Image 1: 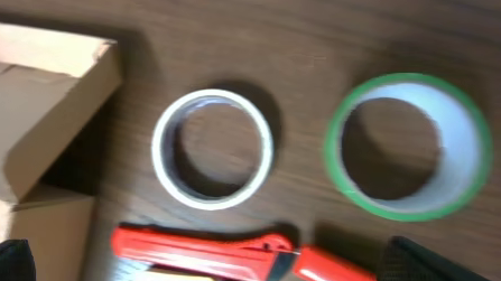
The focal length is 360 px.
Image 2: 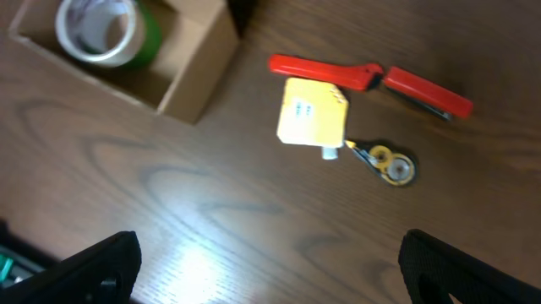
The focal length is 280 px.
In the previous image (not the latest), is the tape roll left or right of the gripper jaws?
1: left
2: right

2

